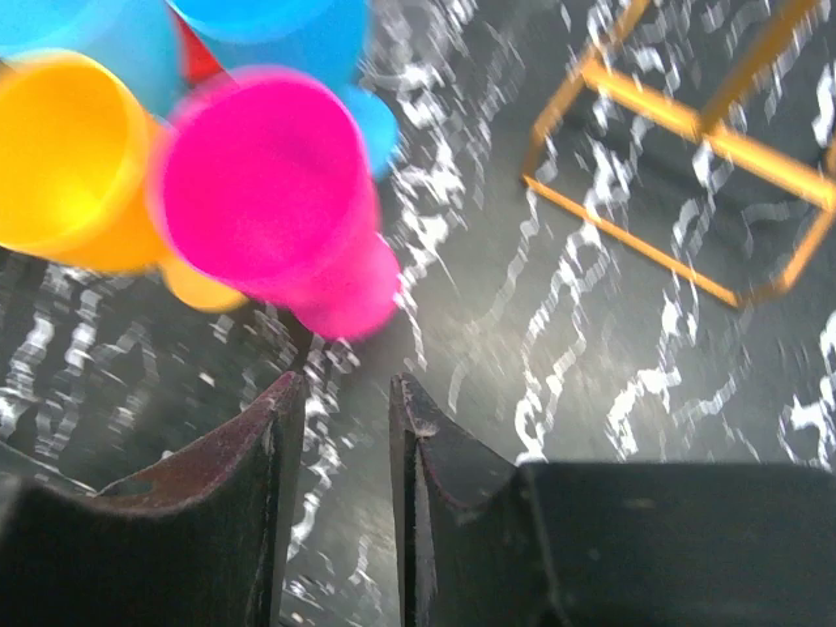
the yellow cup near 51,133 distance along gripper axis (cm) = 15
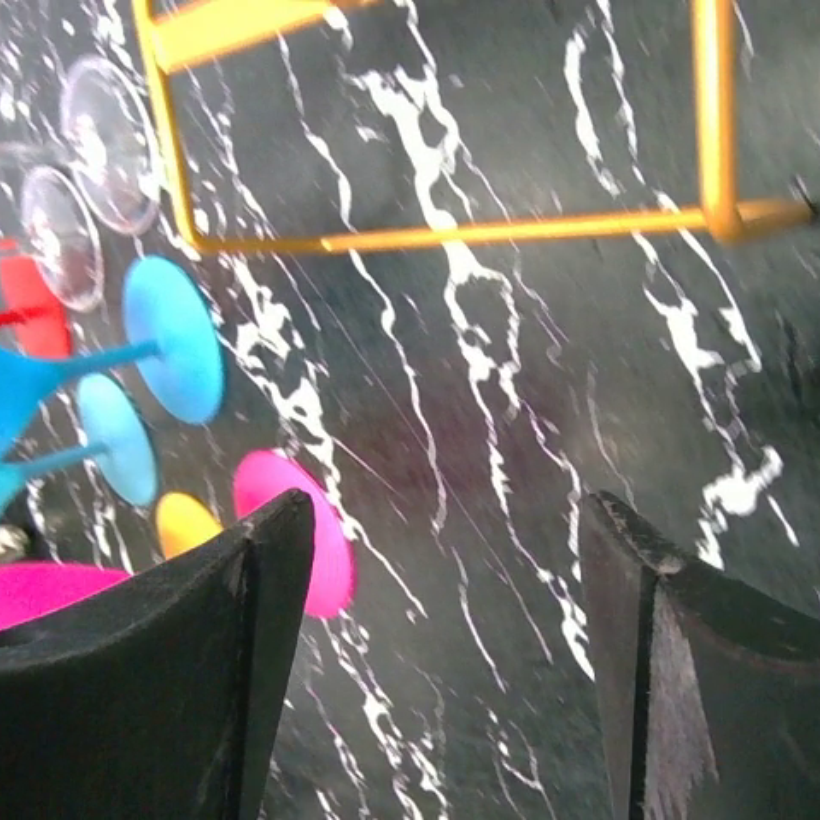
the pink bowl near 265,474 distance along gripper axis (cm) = 10
